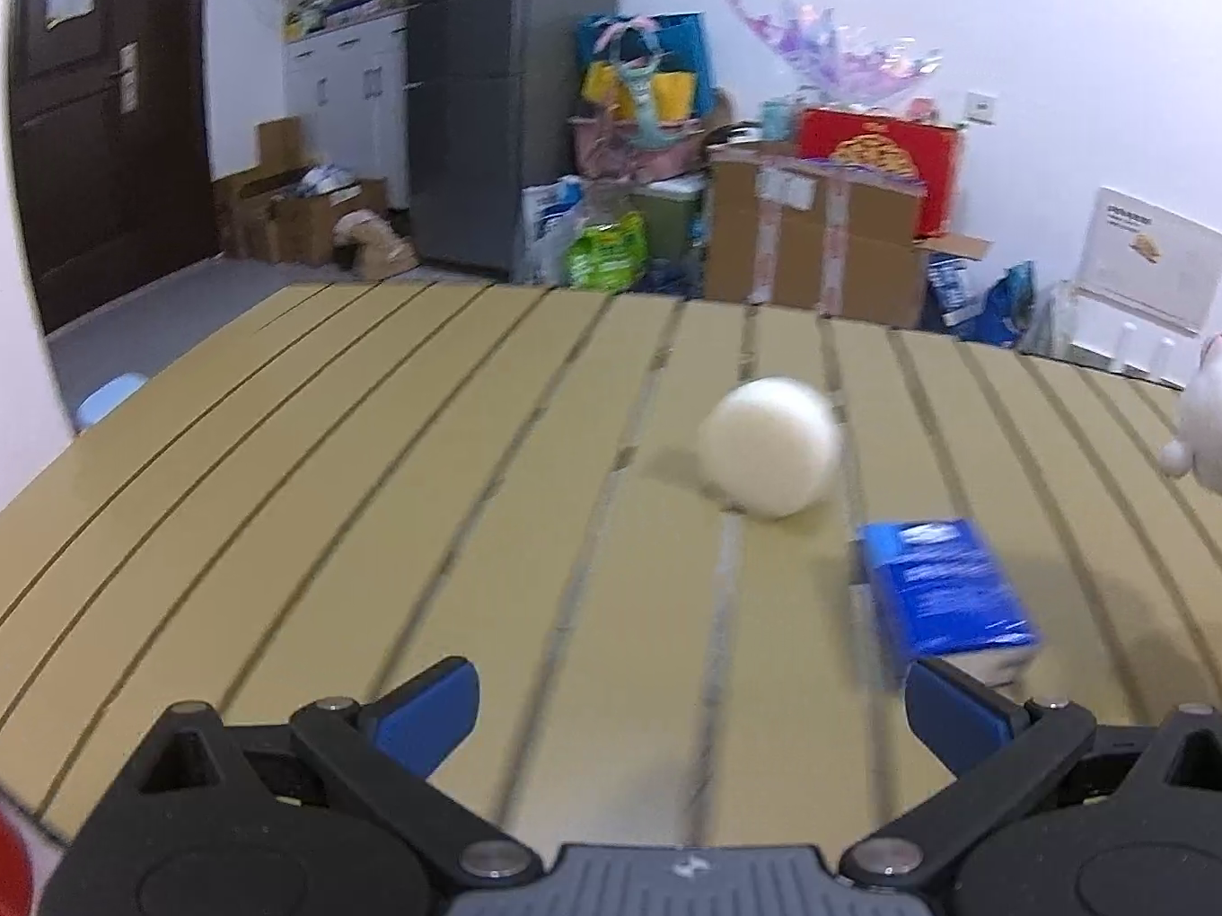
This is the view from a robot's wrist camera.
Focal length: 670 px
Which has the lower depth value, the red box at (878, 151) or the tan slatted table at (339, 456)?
tan slatted table
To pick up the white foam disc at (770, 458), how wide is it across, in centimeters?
7.0
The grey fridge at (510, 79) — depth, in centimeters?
165.4
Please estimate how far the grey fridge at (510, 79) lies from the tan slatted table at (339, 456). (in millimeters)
1828
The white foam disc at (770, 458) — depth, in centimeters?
30.9
